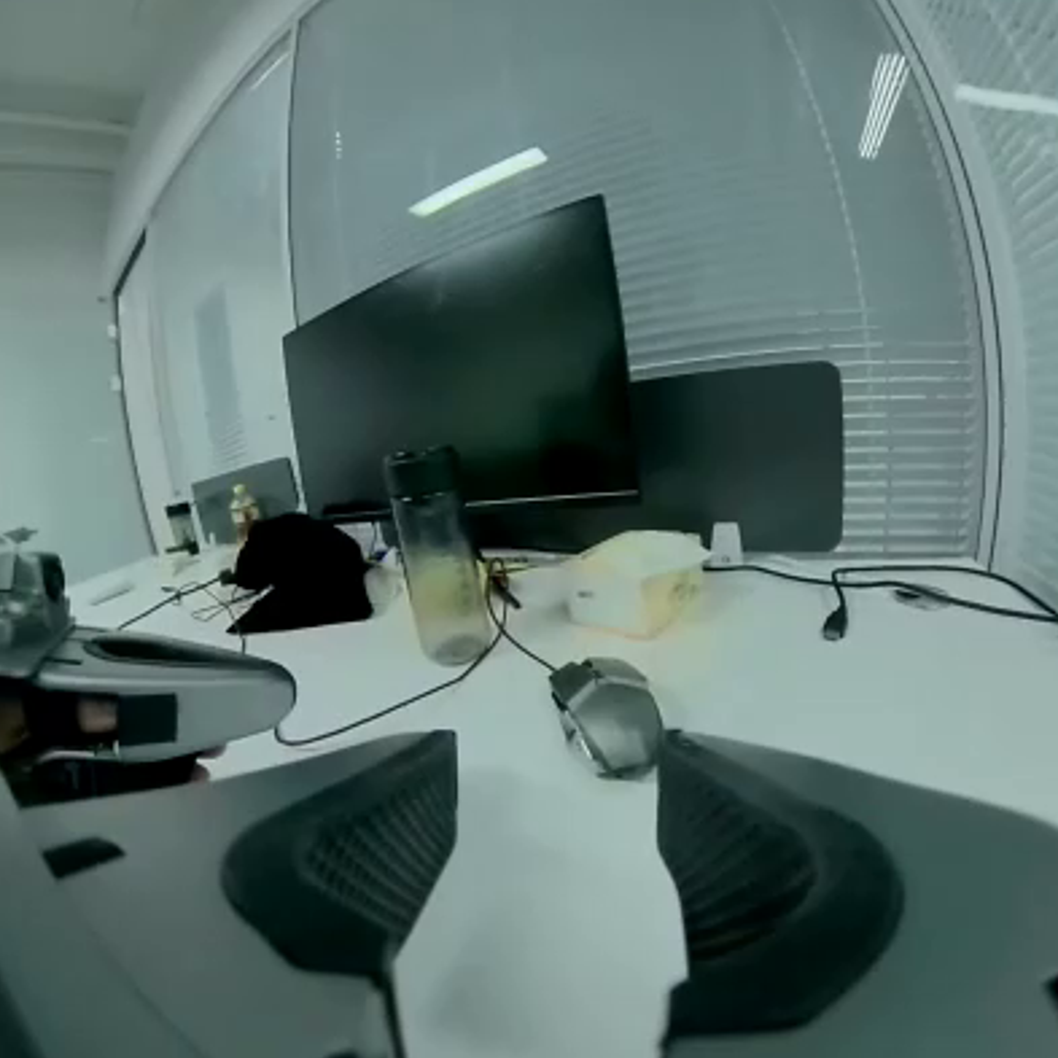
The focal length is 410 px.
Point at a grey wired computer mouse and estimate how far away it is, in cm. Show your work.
Position in the image: (612, 717)
Edge pixels: (566, 731), (655, 701)
Size in pixels = sqrt((655 - 566)**2 + (731 - 701)**2) = 94 px
Real size ~ 5.7 cm
Depth = focal length * real size / size in pixels = 410 * 5.7 / 94 = 24.9 cm
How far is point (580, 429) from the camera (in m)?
0.458
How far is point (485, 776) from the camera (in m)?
0.234
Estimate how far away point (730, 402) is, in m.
0.461
